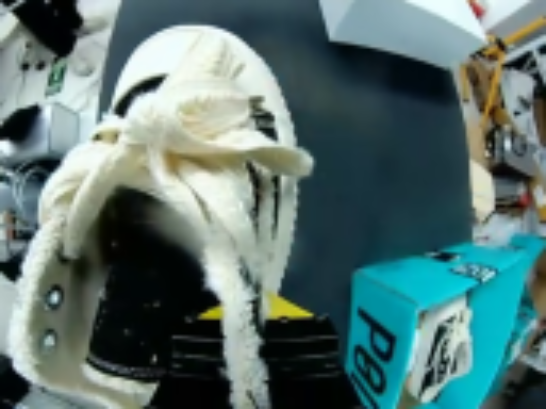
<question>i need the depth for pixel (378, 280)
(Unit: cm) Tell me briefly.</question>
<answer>The camera is 30.0 centimetres from pixel (378, 280).</answer>
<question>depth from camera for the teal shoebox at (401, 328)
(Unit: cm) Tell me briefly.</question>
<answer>22.9 centimetres, roughly.</answer>
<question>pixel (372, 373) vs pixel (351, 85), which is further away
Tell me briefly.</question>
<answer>That would be pixel (351, 85).</answer>
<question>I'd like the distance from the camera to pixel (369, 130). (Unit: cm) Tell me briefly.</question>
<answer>Looks like 36.6 centimetres.</answer>
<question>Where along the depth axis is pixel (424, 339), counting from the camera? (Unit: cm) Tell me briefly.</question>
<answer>Roughly 37.1 centimetres from the viewpoint.</answer>
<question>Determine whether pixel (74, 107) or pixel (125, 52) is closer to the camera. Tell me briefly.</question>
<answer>Going with pixel (125, 52).</answer>
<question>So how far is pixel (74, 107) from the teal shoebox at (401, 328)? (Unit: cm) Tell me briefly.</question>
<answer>Best guess: 150.4 centimetres.</answer>
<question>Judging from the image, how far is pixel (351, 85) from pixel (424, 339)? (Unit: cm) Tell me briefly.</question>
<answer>I'd say 47.7 centimetres.</answer>
